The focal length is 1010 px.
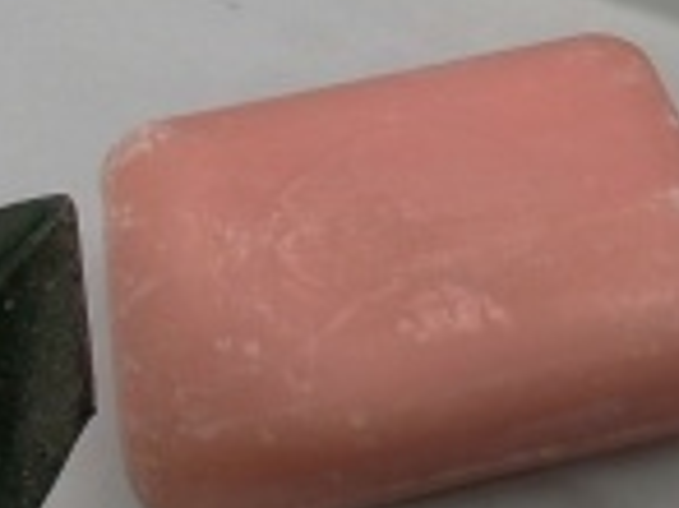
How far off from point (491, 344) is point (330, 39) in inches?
3.32

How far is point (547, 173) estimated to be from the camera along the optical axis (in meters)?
0.122

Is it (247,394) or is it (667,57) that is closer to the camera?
(247,394)

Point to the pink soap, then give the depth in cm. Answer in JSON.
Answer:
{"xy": [427, 270], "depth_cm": 11.6}

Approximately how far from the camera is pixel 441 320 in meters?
0.113

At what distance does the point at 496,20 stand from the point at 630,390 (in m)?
0.086

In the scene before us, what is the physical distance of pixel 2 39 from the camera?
0.611 ft

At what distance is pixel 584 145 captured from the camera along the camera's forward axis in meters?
0.123

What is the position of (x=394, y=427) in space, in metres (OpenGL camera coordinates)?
(0.006, -0.019, -0.110)

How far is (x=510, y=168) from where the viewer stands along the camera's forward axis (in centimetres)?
12.3

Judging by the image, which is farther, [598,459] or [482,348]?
[598,459]

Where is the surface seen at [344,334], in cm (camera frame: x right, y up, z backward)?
(0.1, -0.9, -11.3)

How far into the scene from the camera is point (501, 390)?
110 millimetres

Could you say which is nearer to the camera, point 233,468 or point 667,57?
point 233,468

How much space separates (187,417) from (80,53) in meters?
0.094

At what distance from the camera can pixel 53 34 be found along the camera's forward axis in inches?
7.30

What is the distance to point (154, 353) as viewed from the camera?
0.116 metres
